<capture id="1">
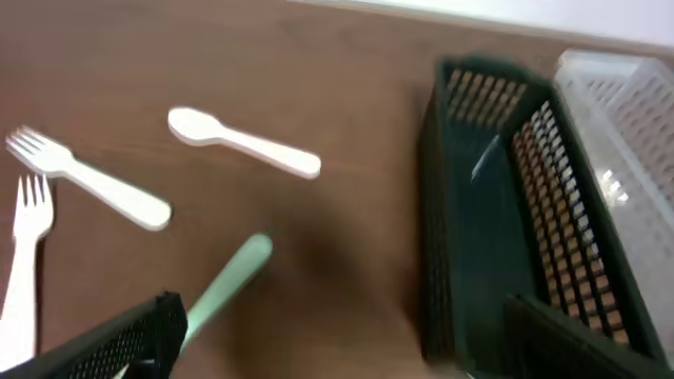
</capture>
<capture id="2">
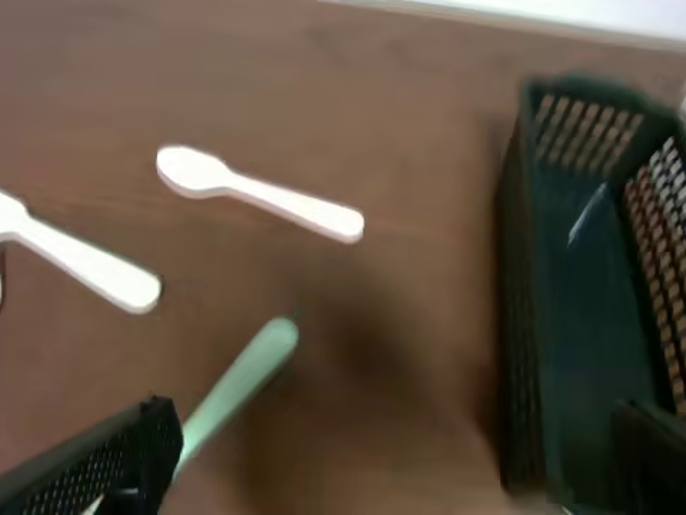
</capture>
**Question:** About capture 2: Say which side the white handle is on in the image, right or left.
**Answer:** Left.

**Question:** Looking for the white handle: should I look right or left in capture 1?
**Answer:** Left.

